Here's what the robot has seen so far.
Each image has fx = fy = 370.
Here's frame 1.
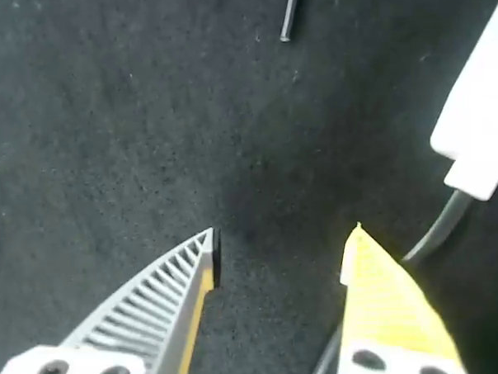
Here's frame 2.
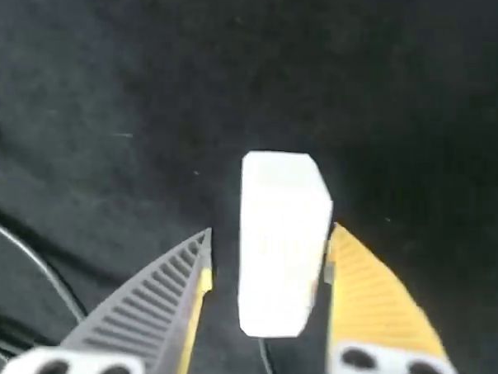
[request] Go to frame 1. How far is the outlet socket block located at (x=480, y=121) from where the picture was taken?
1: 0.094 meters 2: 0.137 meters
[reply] 1
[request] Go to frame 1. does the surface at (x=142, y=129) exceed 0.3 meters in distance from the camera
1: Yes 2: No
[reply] 2
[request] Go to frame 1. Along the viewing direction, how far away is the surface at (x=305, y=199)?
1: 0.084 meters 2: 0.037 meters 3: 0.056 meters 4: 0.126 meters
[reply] 4
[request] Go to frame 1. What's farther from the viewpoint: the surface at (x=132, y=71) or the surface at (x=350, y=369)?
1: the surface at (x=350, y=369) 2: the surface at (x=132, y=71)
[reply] 2
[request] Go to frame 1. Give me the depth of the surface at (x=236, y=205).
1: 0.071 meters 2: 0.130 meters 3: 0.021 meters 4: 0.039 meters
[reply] 2
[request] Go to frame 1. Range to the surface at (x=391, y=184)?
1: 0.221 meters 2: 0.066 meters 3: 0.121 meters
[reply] 3
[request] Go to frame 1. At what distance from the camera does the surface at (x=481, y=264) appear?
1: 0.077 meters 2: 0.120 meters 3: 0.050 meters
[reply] 2
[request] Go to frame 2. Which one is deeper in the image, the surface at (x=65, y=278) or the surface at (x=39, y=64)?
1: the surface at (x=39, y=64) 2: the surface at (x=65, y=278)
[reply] 2
